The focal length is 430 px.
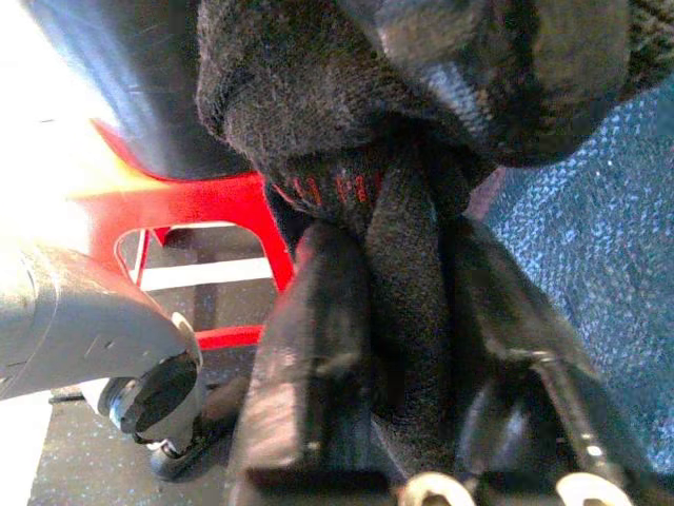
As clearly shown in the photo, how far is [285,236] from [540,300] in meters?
0.059

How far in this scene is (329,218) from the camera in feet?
0.262

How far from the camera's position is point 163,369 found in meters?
0.343

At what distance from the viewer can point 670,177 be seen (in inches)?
6.18

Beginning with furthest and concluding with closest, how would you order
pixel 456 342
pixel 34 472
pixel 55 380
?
pixel 34 472, pixel 55 380, pixel 456 342

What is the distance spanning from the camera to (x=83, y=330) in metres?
0.252

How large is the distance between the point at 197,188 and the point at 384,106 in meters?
0.391

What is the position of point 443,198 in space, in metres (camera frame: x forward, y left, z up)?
(0.078, -0.020, 0.009)

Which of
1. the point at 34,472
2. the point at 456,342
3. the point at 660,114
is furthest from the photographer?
the point at 34,472

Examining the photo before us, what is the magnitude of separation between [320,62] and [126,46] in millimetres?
293

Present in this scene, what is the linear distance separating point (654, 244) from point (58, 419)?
2.626 feet

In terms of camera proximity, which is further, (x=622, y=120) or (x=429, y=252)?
(x=622, y=120)

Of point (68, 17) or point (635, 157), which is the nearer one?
point (635, 157)

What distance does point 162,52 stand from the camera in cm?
29.8

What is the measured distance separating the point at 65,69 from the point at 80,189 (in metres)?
0.141

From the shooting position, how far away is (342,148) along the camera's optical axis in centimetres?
7.1

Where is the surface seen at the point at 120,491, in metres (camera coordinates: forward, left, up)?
(0.586, 0.302, -0.343)

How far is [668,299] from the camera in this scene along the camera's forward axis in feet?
0.547

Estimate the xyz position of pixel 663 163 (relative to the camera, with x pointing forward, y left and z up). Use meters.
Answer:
(0.158, -0.122, 0.030)

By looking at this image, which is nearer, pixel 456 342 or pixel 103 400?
pixel 456 342

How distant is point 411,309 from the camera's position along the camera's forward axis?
6.7cm

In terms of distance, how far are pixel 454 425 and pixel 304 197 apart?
1.86 inches

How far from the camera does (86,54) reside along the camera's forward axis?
30.2 cm
